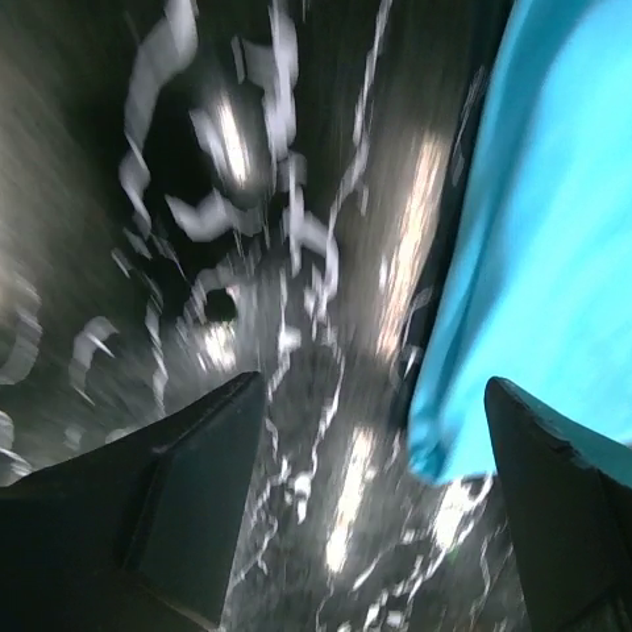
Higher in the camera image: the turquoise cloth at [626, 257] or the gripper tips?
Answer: The turquoise cloth at [626, 257].
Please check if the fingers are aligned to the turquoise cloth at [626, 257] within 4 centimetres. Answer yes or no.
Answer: No.
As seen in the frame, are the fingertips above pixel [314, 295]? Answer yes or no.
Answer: No.
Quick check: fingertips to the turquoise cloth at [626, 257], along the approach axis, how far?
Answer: Around 6.0 centimetres.
